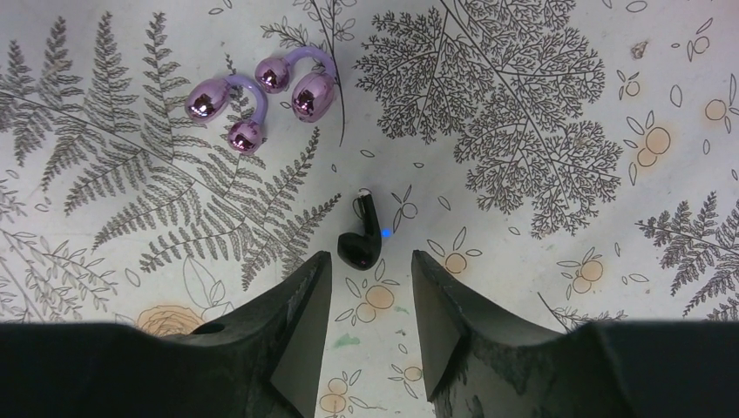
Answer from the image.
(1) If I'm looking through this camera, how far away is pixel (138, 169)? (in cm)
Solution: About 15.4 cm
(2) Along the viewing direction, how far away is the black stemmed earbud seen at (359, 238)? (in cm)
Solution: About 15.5 cm
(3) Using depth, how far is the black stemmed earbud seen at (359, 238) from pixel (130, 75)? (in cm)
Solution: About 11.0 cm
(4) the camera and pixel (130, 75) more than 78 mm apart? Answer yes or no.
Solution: Yes
